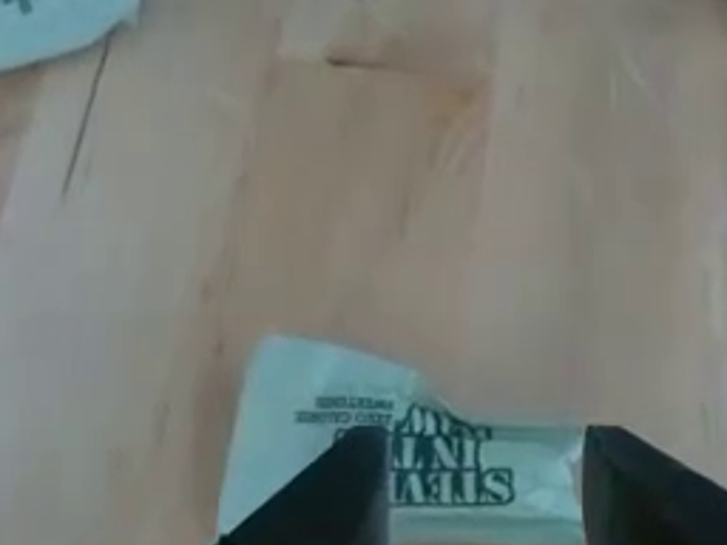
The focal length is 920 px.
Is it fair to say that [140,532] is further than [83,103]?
No

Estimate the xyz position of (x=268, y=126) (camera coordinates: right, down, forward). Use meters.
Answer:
(-0.018, -0.028, 0.183)

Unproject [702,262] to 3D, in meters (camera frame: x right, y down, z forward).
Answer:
(0.063, -0.002, 0.167)

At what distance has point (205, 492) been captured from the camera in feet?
0.520

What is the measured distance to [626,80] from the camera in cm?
18.2

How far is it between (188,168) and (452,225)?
0.170ft

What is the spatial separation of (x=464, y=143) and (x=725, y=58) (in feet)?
0.182

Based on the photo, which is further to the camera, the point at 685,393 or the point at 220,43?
the point at 220,43

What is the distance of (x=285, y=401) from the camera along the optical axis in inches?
6.24

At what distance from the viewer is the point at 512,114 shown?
18.1 cm

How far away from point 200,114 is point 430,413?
76mm

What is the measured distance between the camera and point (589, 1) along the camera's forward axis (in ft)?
0.620

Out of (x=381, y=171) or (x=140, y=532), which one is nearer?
(x=140, y=532)

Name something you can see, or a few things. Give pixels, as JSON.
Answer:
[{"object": "flat packet", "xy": [401, 461]}]

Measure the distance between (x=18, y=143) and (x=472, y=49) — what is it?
0.091 metres

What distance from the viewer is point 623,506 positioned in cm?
8.7

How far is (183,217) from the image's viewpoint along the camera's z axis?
0.583ft

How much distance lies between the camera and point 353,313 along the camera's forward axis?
16.8 centimetres
